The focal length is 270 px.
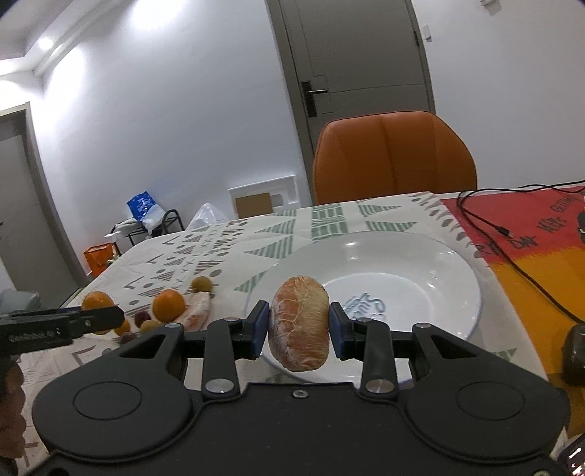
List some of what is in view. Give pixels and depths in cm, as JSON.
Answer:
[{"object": "white ceramic plate", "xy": [431, 256], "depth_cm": 25.7}]

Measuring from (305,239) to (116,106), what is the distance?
2.105m

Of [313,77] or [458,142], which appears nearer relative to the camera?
[458,142]

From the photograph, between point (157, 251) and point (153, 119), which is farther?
point (153, 119)

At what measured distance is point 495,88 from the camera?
738 mm

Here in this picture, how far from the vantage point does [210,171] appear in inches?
69.56

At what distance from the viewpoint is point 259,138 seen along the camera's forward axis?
5.390ft

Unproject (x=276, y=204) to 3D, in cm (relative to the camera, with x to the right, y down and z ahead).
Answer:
(-16.0, -24.7, 179.8)

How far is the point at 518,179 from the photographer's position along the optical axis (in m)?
0.776

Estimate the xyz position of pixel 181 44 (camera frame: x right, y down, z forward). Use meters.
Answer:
(-0.808, -1.335, 1.355)

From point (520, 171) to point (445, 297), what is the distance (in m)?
0.929

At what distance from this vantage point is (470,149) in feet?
3.703

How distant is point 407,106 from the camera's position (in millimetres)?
1445

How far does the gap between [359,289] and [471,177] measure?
0.604 m

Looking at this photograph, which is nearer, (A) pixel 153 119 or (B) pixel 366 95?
(B) pixel 366 95

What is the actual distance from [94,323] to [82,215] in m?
2.723

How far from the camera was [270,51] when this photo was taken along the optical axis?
54.23 inches

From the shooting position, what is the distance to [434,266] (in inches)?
9.77
